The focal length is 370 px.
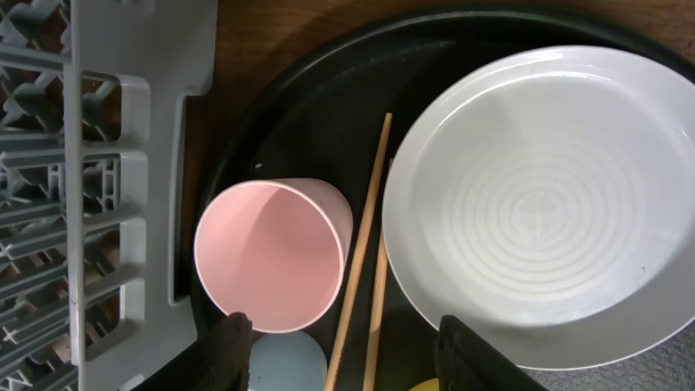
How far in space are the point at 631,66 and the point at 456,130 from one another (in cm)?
9.2

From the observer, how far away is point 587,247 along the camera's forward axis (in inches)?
8.85

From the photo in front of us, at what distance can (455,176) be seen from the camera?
0.763ft

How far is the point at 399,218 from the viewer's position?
0.778 feet

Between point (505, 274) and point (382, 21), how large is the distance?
0.566 ft

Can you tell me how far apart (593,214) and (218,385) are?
0.228 meters

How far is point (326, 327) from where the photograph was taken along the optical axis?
27.0 centimetres

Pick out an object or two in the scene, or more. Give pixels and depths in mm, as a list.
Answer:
- plate (549,204): 225 mm
- pink cup (274,255): 234 mm
- chopsticks (354,276): 254 mm

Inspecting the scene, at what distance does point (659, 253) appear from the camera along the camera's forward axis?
21.7cm

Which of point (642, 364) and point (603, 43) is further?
point (642, 364)

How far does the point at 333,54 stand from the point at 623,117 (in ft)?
0.554

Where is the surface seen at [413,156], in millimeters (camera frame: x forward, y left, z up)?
(229, -40, 24)

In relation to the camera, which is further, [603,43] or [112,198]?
[112,198]

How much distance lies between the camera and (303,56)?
22.3cm

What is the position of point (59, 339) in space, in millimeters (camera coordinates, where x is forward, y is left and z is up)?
(319, 255, -127)

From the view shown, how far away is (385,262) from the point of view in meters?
0.250

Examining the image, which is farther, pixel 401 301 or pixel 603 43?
pixel 401 301

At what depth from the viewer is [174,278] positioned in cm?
25.4
